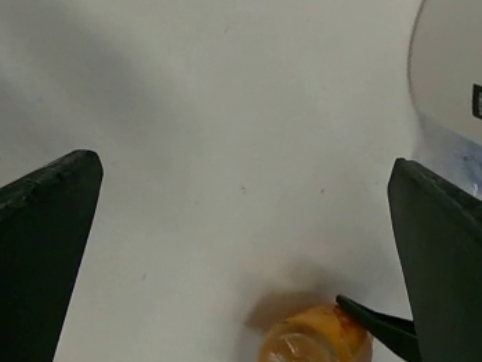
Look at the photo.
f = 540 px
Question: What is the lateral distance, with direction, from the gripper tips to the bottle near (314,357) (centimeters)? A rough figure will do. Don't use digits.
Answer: Four centimetres right.

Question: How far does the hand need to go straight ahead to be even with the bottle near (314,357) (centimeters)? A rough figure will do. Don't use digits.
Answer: Two centimetres.

